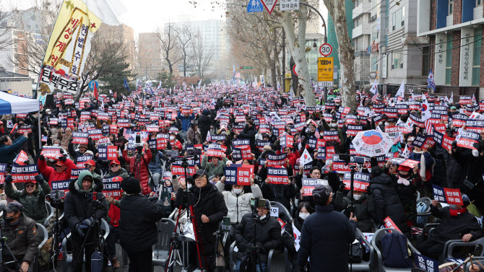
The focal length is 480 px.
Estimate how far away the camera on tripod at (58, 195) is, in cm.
639.5
